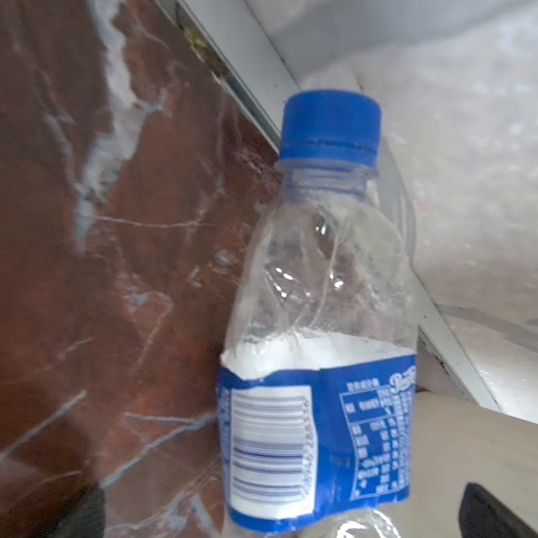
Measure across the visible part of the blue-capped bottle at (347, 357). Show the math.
Physical span ≈ 5.4 cm
Edge pixels: (222, 353), (415, 360)
Span in pixels = √((415 − 222)² + (360 − 353)²) = 193 px
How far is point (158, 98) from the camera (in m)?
0.09
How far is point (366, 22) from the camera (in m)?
0.12
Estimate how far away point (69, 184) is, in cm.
8.2
